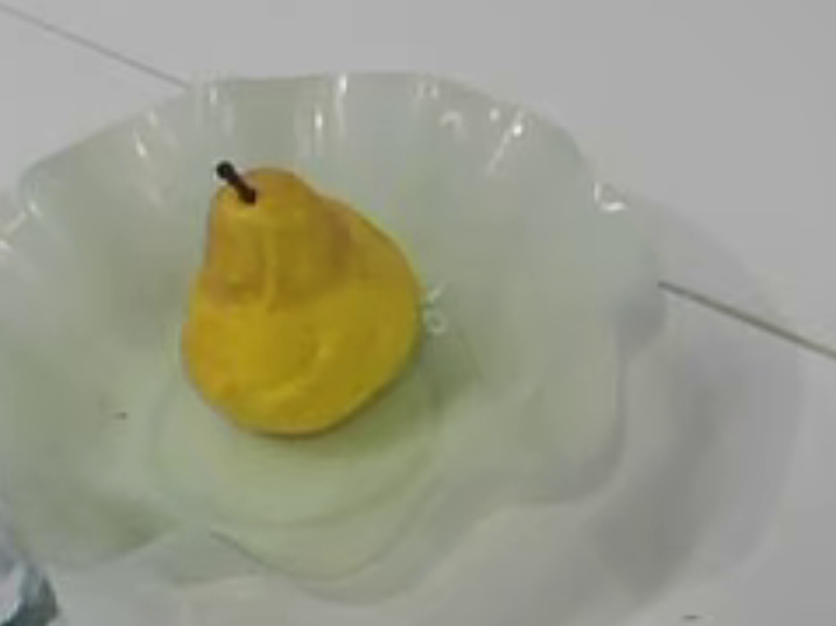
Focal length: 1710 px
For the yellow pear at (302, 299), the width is 0.070 metres.
